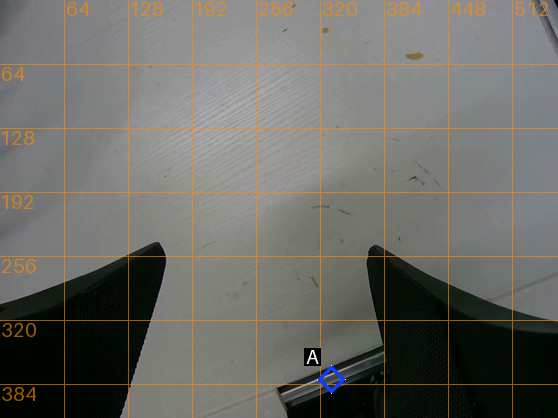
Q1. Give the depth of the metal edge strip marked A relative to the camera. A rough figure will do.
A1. approx. 33cm

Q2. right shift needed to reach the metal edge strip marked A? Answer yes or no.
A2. yes

